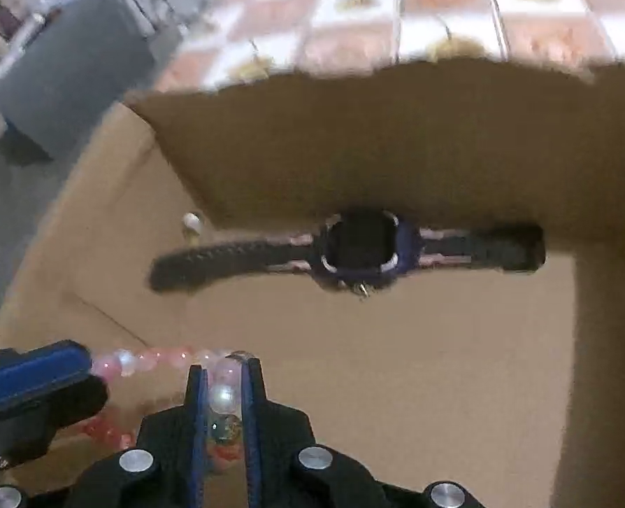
Could you estimate how far the spot at <158, 48> is from the camera? A rough figure will do. Spell it out.
=> one hundred fifty-two centimetres
Guess how far the spot at <57, 319> is from the lens. A rough figure will do. Spell it out.
=> seventeen centimetres
Depth to the spot at <331, 238>, please. A rough figure will do. Spell it out.
=> twenty-four centimetres
What depth does the camera see the spot at <438, 294> at? A rough figure will do. Spell it out.
=> twenty-two centimetres
What distance separates the spot at <138, 82> from the camera? A rough figure will do. Spell it out.
=> one hundred forty-four centimetres
